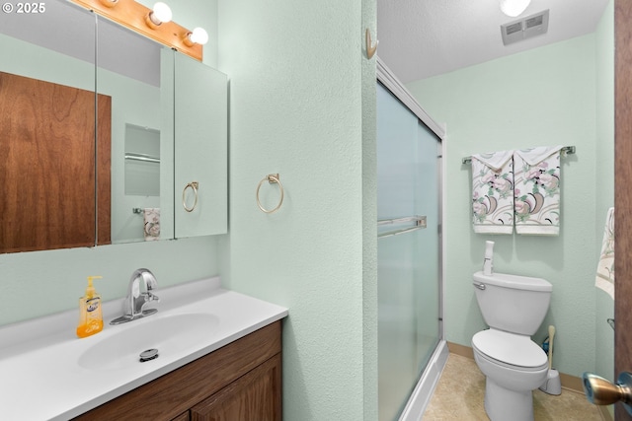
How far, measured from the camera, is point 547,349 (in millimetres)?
1850

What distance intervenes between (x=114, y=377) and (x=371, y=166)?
888mm

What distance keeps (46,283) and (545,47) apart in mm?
3030

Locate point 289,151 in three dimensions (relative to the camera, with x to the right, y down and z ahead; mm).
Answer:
(-99, -225, 1007)

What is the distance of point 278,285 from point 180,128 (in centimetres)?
79

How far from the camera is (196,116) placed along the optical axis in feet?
3.84

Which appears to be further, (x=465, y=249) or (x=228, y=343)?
(x=465, y=249)

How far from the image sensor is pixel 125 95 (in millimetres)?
1001

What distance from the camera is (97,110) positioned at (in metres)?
0.93

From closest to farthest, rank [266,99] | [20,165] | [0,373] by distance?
[0,373] → [20,165] → [266,99]

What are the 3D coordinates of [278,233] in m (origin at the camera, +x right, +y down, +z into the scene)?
(-0.15, 0.09, 1.05)

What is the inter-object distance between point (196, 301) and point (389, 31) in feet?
6.33

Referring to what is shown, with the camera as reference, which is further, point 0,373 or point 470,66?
point 470,66

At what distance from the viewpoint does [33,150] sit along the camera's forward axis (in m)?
0.81

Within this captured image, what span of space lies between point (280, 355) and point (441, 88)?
7.70ft

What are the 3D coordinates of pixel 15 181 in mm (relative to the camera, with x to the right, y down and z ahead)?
(-893, -85, 788)

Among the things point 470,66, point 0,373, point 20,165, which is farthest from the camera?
point 470,66

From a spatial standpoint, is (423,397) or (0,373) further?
(423,397)

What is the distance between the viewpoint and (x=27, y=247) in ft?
2.66

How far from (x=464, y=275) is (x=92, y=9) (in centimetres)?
266

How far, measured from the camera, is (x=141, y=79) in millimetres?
1039

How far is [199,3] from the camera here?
126 cm

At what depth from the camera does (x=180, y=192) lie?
3.76 feet
